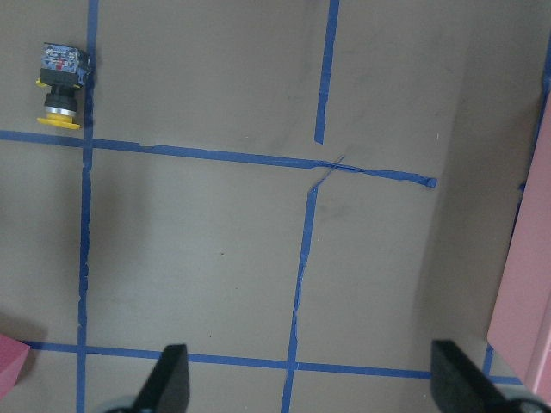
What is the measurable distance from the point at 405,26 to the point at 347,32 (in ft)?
0.196

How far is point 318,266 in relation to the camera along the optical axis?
45.0 centimetres

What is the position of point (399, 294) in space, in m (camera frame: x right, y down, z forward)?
(0.142, 0.100, 0.459)

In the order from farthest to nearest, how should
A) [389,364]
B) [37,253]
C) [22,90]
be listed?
[389,364] → [37,253] → [22,90]

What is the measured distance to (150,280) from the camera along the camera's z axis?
447 millimetres

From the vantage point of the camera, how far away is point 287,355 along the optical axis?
0.467m

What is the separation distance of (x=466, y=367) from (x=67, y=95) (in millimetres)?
406

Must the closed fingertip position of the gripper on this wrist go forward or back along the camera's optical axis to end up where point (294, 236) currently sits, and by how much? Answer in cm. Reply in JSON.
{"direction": "forward", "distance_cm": 28.3}

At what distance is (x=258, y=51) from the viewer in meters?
0.410

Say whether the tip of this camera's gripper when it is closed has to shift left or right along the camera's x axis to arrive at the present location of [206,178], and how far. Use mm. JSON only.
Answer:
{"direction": "left", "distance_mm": 88}

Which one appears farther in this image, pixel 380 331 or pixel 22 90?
pixel 380 331

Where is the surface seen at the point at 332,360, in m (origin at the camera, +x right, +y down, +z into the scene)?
(0.066, 0.179, 0.470)

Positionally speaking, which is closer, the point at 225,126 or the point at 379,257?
the point at 225,126

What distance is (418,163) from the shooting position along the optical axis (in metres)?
0.434

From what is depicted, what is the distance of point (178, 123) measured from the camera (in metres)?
0.420

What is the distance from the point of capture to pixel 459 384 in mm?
122

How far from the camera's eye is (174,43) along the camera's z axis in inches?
16.00

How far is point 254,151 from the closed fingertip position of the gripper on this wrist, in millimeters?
293

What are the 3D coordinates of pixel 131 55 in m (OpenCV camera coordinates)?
(-0.148, -0.156, 0.407)

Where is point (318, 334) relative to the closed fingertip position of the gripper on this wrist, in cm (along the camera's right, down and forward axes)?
(3.7, 8.9, 30.4)

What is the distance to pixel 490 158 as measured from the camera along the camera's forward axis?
436 millimetres

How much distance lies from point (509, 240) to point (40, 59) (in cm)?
54.2

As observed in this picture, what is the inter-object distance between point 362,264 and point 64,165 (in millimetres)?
341

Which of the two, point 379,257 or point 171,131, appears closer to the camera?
point 171,131

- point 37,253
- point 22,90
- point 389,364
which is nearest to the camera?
point 22,90

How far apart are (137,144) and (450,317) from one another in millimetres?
403

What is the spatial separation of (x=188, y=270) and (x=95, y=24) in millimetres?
273
